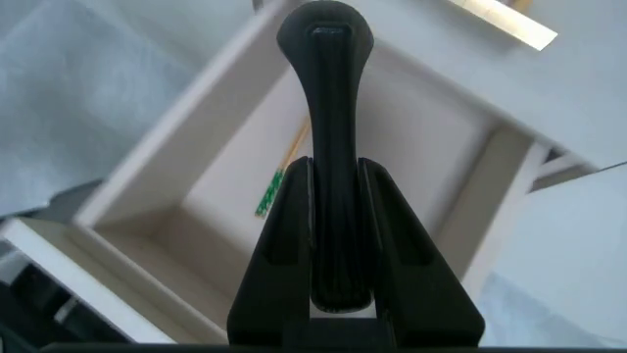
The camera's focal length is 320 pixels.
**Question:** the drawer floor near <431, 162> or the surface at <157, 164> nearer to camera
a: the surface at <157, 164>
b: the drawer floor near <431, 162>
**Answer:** a

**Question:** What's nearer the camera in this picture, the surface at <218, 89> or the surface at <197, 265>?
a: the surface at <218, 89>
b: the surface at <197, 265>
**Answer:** a

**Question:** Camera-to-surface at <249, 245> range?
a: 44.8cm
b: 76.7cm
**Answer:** a

